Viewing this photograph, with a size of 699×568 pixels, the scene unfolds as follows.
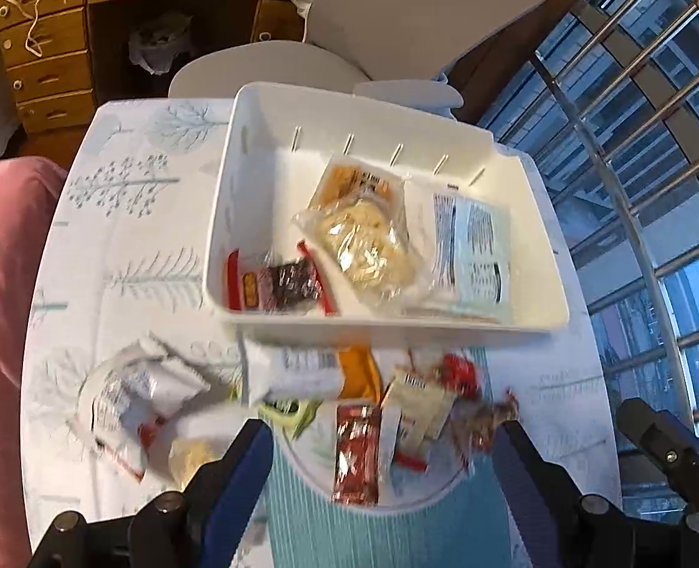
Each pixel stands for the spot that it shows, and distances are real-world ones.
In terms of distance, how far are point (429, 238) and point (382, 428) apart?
0.570 feet

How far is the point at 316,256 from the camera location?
0.36m

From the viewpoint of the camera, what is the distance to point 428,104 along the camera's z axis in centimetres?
51.6

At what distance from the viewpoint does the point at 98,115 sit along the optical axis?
0.37 meters

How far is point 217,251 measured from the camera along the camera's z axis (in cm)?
27.5

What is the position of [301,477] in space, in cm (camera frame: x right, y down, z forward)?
(-4.0, 15.1, 27.3)

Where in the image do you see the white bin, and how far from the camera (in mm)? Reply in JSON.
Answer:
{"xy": [536, 256], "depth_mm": 360}

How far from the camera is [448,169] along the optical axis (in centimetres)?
45.5

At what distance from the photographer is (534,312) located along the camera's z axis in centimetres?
35.3

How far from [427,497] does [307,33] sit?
1.01 meters

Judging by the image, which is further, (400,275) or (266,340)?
(400,275)

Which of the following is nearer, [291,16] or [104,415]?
[104,415]

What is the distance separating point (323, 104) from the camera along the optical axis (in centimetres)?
35.8

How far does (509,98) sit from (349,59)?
1.323 feet

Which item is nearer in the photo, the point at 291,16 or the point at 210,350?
the point at 210,350

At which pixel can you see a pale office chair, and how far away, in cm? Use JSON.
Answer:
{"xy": [380, 32], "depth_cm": 67.3}

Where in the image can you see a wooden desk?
[131, 0]

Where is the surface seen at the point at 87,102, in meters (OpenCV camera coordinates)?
(-0.845, -0.609, 0.921)

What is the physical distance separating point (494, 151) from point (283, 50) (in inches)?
25.67

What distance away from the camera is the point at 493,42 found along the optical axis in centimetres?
69.7
